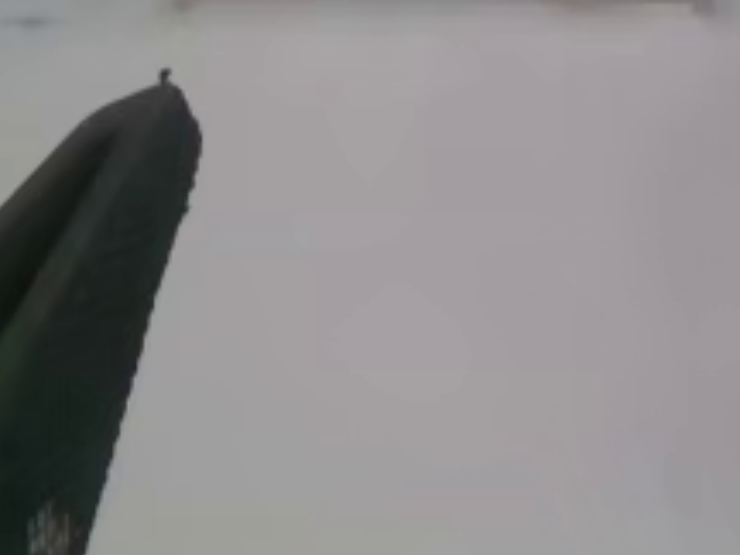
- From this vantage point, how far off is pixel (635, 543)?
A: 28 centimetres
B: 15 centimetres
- A
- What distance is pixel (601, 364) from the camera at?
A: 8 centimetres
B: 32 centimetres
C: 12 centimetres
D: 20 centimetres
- B
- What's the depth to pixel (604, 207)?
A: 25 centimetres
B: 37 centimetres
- B
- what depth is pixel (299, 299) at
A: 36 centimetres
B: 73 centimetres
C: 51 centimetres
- A
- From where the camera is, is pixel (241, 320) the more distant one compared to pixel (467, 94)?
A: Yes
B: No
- B
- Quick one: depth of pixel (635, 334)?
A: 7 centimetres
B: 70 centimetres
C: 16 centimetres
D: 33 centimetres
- D
